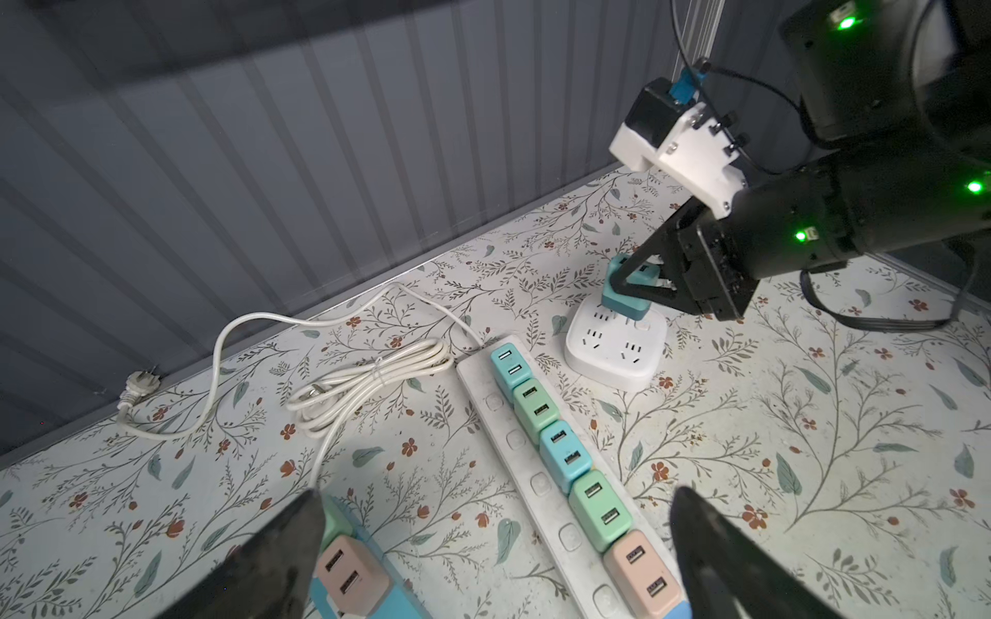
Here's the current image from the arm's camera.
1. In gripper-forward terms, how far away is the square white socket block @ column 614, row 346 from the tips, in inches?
Around 10.0 in.
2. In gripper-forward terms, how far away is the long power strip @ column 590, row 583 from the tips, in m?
Around 0.080 m.
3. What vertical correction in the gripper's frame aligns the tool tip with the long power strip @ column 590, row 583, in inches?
Down 7.6 in.
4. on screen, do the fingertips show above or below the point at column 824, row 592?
Above.
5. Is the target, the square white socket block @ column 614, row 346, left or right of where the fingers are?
Right.
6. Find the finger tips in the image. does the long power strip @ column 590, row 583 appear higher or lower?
Lower.
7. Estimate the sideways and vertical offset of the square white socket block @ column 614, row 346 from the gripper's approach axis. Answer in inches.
Right 5.2 in and down 4.5 in.
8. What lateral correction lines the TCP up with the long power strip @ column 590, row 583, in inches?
Right 2.8 in.
